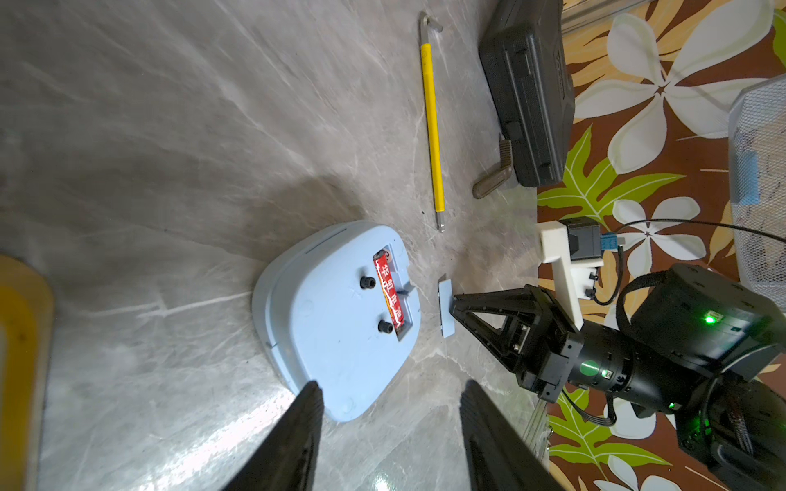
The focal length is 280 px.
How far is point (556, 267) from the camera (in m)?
0.251
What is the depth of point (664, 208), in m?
0.489
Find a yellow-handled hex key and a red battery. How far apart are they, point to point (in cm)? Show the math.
Yellow-handled hex key: pixel (427, 23), depth ~ 24.6 cm
Red battery: pixel (380, 261), depth ~ 16.1 cm
Difference in the image plane ~ 19.8 cm
Depth difference = 24.6 - 16.1 = 8.5 cm
Total distance = sqrt(difference in the image plane**2 + depth difference**2) = sqrt(19.8**2 + 8.5**2) = 21.5 cm
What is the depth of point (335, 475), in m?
0.188
